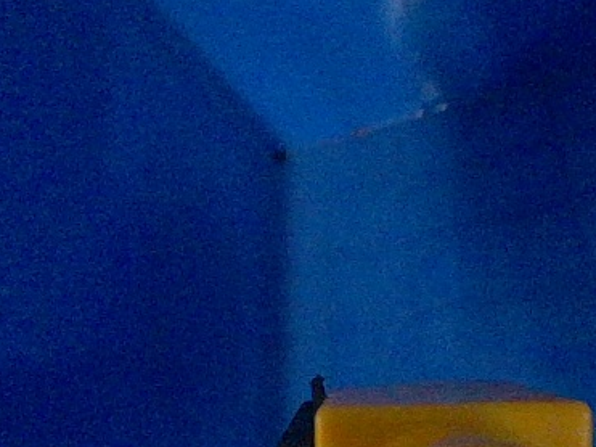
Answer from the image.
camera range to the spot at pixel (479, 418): 2.8 in
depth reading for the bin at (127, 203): 8.7 in
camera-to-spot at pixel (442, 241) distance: 10.4 in
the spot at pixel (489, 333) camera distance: 9.3 in
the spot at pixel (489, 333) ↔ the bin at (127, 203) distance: 5.3 in
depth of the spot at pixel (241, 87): 11.6 in
